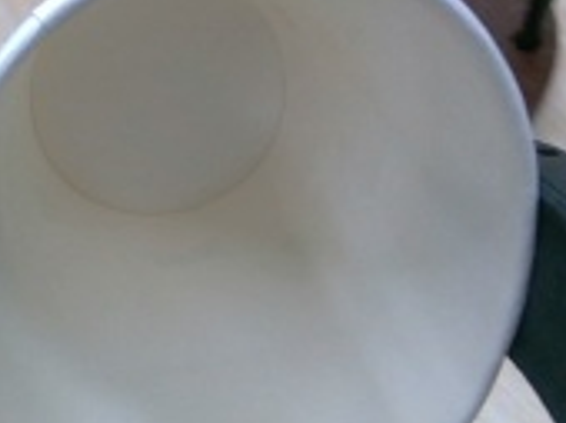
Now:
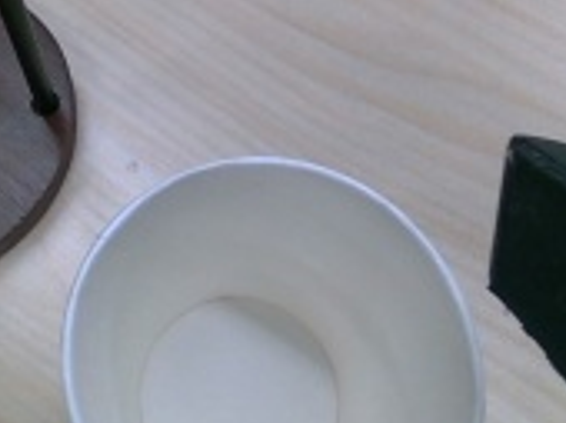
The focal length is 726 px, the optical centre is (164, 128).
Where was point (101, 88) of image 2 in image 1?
out of view
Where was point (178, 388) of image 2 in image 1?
out of view
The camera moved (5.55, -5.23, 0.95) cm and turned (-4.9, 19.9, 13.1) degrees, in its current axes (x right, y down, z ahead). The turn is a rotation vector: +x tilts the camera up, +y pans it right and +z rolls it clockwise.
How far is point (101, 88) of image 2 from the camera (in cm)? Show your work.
In image 1: out of view, so can't triangulate
Estimated depth ~ 23.8 cm
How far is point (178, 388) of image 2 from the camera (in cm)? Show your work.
In image 1: out of view, so can't triangulate
Estimated depth ~ 19.6 cm
